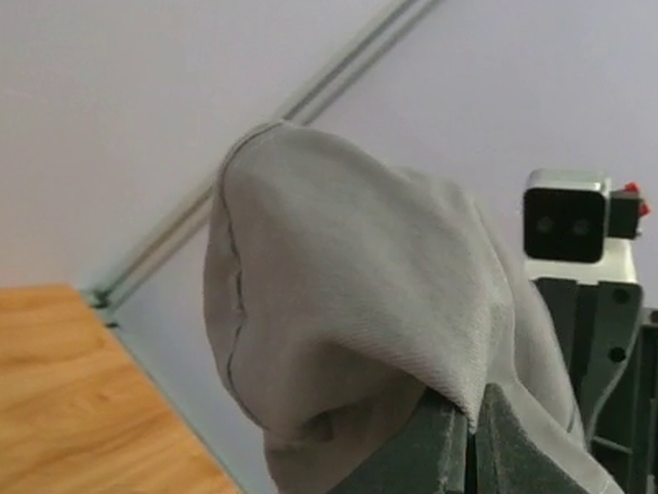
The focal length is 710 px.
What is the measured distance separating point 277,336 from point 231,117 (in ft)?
2.376

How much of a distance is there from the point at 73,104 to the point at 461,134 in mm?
412

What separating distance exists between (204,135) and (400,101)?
227 millimetres

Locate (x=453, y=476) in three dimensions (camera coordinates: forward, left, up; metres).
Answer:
(0.086, -0.016, -0.029)

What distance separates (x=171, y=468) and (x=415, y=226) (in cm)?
71.4

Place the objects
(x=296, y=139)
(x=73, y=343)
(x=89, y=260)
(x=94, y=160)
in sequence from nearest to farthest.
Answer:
1. (x=296, y=139)
2. (x=94, y=160)
3. (x=73, y=343)
4. (x=89, y=260)

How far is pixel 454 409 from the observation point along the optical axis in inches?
4.48

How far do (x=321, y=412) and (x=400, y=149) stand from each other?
74.8 cm

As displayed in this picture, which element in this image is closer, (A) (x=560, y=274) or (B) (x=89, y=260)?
(A) (x=560, y=274)

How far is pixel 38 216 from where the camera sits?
2.462ft

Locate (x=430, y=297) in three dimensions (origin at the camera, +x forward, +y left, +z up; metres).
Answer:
(0.125, -0.018, -0.009)

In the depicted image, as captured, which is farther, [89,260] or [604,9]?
[89,260]

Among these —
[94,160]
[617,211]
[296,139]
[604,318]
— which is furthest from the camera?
[94,160]

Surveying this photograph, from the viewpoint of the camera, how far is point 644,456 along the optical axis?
28.9 cm

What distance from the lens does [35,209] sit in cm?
73.3

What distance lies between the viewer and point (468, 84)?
2.745ft

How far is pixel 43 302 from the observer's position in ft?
2.767

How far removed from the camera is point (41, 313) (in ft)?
2.712

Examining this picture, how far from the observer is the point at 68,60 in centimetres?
59.3

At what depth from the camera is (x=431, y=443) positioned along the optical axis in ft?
0.320

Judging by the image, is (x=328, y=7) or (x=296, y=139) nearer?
(x=296, y=139)

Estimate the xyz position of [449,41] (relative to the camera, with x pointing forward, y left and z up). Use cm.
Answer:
(84.4, -14.5, 24.1)

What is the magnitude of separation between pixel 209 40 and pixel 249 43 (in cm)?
5.6
